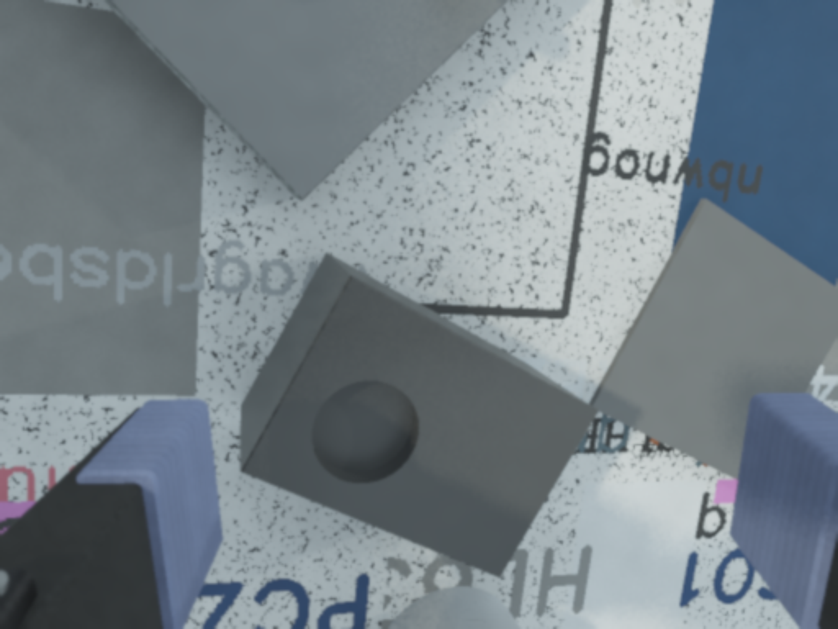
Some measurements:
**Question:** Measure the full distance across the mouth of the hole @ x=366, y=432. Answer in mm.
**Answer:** 23 mm.

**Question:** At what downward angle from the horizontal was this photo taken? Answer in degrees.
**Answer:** 71 degrees.

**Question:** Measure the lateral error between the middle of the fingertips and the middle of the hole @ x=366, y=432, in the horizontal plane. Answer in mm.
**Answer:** 14 mm.

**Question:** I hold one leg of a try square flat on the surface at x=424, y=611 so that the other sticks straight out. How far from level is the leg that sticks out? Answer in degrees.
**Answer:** 2 degrees.

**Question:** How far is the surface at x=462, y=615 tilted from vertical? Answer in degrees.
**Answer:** 1 degree.

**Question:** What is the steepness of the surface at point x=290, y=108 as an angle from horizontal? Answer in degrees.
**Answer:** 0 degrees.

